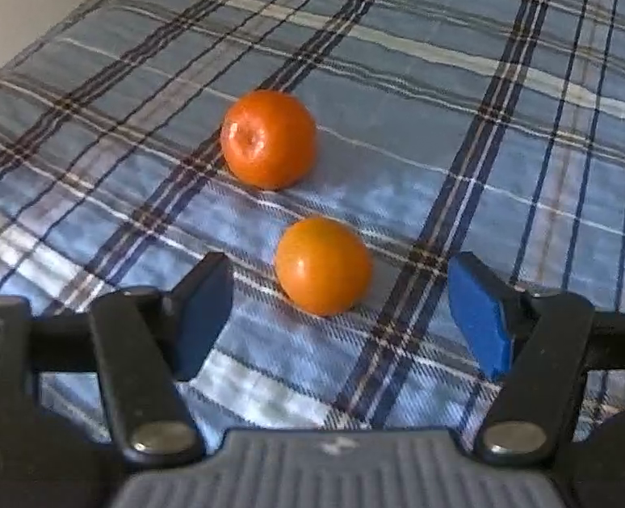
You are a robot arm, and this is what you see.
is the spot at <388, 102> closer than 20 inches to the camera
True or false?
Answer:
True
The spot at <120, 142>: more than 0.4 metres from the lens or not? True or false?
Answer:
False
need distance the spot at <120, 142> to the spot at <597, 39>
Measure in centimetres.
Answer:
The distance is about 27.2 centimetres.
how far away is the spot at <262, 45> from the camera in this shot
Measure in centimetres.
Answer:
Looks like 31.7 centimetres.
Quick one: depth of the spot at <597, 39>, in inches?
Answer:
The camera is 12.2 inches from the spot at <597, 39>.
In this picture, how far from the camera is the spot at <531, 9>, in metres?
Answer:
It's 0.325 metres away.
